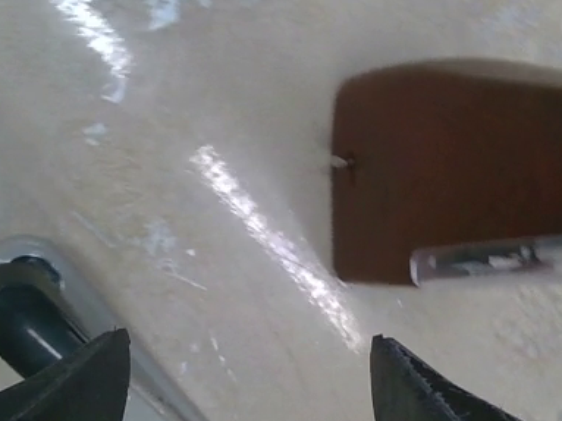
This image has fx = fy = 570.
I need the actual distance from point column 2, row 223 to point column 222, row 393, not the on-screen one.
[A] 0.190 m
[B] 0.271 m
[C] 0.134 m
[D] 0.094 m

C

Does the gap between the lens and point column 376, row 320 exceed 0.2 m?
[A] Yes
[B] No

A

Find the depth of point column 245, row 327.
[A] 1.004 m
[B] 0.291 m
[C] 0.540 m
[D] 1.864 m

B

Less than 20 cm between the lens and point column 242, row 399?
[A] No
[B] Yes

A

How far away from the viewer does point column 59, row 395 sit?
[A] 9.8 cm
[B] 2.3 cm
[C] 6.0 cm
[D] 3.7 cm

A

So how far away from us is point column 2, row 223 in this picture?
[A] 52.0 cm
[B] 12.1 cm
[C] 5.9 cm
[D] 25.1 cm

D

